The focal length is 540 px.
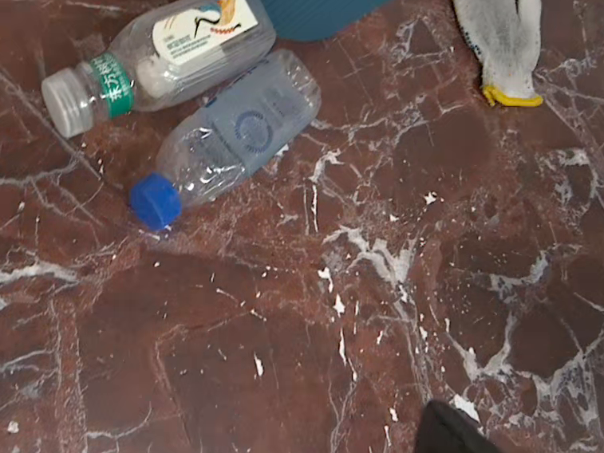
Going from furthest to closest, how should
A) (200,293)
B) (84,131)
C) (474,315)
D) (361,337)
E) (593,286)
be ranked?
(593,286) → (474,315) → (361,337) → (200,293) → (84,131)

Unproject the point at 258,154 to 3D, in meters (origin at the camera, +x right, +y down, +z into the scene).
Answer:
(-0.031, -0.045, 0.362)

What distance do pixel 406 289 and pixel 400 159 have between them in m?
0.107

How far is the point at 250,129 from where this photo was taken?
0.360 m

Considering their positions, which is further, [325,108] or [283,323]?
[325,108]

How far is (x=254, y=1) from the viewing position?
1.203ft

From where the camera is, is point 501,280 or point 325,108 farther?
point 501,280

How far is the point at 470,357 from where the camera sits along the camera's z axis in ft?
1.693

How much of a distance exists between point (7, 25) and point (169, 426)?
0.894ft

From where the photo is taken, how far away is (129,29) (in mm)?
331

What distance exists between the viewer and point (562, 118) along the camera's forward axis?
0.674 metres

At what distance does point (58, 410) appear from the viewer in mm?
313

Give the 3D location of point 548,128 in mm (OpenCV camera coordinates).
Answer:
(251, -105, 655)

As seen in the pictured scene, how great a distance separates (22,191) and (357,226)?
0.883ft

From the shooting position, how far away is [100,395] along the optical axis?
329 millimetres

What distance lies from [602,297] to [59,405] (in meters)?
0.531

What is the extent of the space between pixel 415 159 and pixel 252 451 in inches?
10.93

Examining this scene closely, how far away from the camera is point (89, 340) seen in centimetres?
32.9

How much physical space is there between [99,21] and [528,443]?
0.470 m

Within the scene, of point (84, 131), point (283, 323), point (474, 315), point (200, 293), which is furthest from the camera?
point (474, 315)

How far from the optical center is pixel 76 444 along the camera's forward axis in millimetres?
317

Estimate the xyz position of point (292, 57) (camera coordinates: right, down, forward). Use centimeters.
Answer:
(-0.9, -11.7, 39.8)

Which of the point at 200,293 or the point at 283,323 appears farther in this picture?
the point at 283,323
